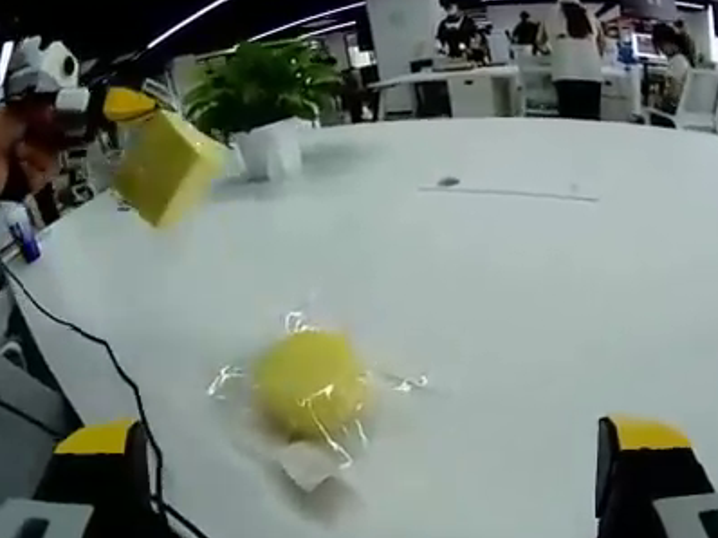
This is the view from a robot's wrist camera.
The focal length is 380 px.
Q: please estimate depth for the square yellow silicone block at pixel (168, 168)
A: Roughly 280 millimeters.
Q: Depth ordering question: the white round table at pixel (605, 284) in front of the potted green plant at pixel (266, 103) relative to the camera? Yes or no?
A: Yes.
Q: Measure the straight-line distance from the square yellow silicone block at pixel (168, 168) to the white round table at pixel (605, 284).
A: Roughly 410 millimeters.
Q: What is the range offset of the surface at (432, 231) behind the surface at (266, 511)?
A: Roughly 274 millimeters.
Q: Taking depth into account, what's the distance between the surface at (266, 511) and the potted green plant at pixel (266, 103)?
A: Roughly 766 millimeters.
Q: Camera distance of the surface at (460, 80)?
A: Roughly 2833 millimeters.
